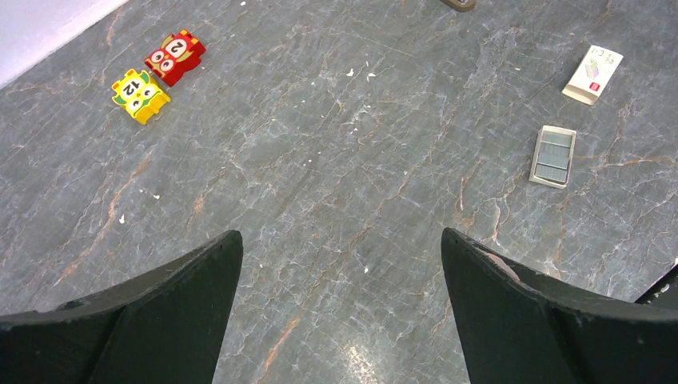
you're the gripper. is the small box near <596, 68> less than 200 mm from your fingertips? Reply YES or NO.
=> NO
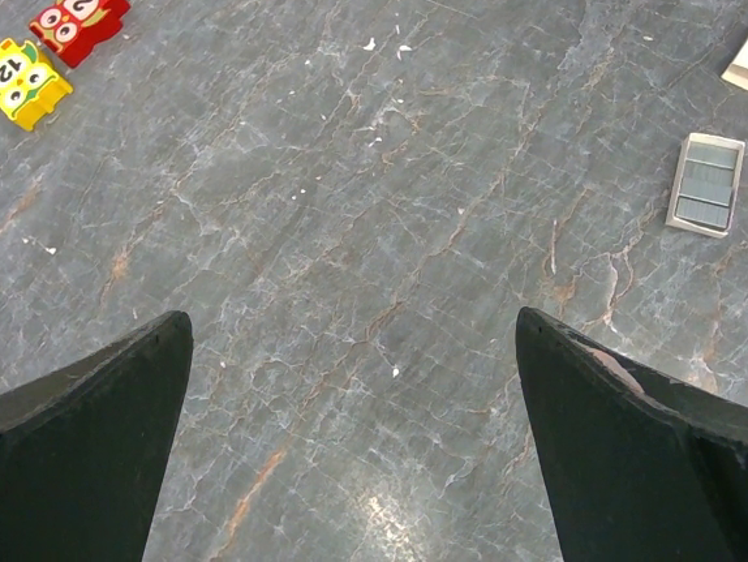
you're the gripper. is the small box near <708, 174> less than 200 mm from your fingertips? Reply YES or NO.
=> NO
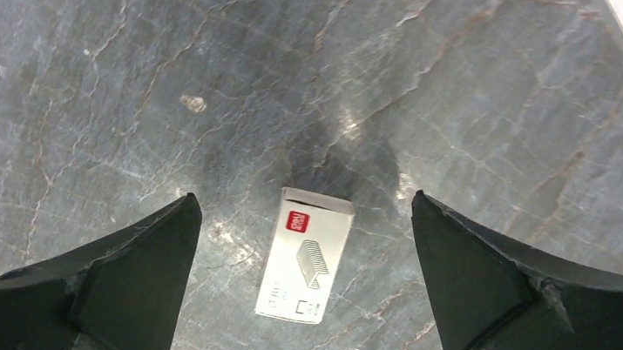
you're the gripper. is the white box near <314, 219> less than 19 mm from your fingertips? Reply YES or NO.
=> YES
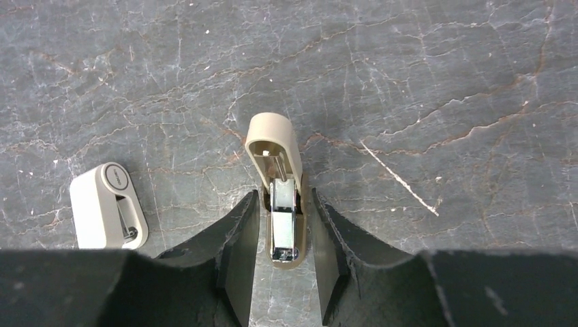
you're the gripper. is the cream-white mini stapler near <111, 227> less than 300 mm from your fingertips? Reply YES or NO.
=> YES
